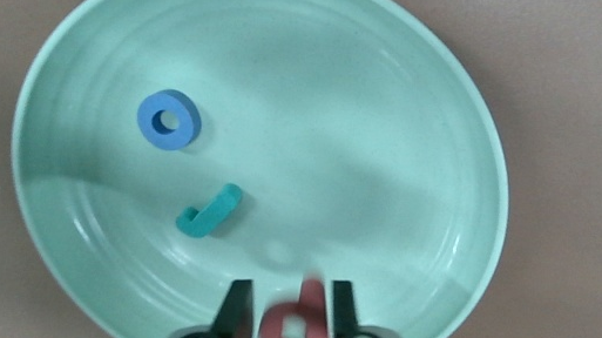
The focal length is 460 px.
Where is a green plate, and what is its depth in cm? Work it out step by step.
Position in the image: (340, 72)
Opposite edges: (25, 82), (497, 261)
Size in pixels = sqrt((497 - 25)**2 + (261 - 82)**2) = 505 px
Real size ~ 19.2 cm
Depth = focal length * real size / size in pixels = 460 * 19.2 / 505 = 17.5 cm
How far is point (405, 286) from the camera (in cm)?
20.7
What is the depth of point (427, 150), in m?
0.186
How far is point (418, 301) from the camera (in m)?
0.204
